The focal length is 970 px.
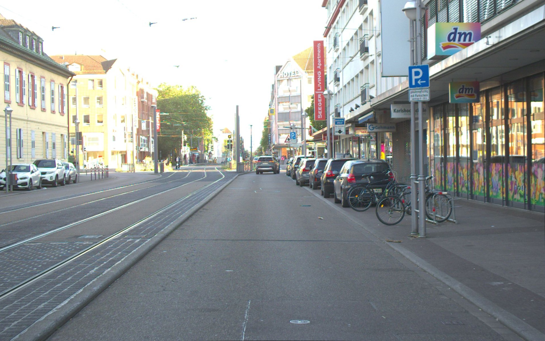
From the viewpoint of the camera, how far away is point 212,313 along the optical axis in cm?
976

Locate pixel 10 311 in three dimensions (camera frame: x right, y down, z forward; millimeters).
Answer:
(-2525, 1394, 9446)

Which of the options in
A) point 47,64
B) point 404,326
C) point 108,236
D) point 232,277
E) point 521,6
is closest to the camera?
point 404,326

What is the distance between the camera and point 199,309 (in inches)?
394

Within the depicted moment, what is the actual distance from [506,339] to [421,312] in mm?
1574

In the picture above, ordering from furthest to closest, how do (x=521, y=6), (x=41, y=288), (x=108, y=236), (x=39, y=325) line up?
(x=521, y=6) > (x=108, y=236) > (x=41, y=288) > (x=39, y=325)

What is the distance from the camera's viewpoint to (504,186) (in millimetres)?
26554

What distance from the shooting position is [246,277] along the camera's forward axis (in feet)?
41.6

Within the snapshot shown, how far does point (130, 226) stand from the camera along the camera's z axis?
2093cm

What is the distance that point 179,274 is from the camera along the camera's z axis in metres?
12.9

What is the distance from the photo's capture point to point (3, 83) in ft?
201

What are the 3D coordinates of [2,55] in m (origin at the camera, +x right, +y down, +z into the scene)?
(-16.84, -6.98, 61.13)

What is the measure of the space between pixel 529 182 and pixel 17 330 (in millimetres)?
17845

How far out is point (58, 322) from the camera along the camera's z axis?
8.62 meters

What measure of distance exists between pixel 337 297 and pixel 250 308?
1339 millimetres

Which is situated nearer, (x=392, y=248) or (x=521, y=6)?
(x=392, y=248)

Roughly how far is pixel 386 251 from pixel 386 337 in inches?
312

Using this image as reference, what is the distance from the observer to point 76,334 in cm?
844

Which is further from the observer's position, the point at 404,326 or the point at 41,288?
the point at 41,288

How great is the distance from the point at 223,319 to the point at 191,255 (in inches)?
240

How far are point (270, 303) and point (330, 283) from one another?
201 cm

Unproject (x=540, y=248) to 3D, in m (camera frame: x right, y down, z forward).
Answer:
(4.43, 1.32, 15.99)

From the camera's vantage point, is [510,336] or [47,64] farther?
[47,64]
